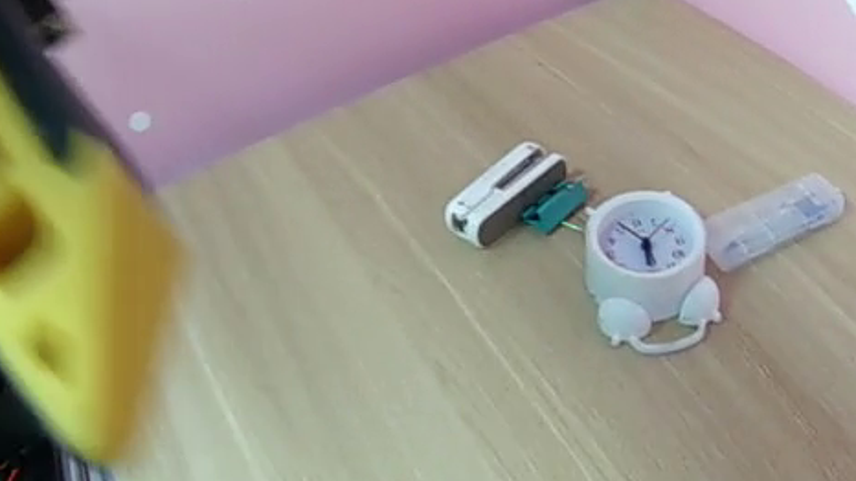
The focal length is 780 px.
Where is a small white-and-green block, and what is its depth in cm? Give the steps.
Pixel: (511, 197)
Endpoints: (487, 169), (523, 213)
Apparent size = sqrt((523 - 487)^2 + (213 - 169)^2) = 57 px
True size ≈ 4.5 cm
Distance from the camera = focal length * true size / apparent size = 780 * 4.5 / 57 = 61.6 cm
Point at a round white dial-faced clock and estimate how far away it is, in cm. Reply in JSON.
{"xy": [645, 254], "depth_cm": 49.5}
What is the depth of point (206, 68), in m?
0.783
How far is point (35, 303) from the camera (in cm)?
9.0
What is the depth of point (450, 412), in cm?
48.1
